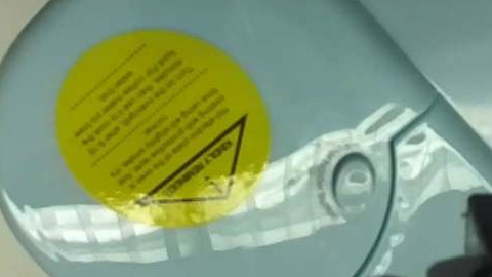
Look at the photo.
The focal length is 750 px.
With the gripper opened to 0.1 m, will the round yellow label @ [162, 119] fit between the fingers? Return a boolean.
true
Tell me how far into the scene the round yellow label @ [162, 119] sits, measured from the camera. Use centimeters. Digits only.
22.6
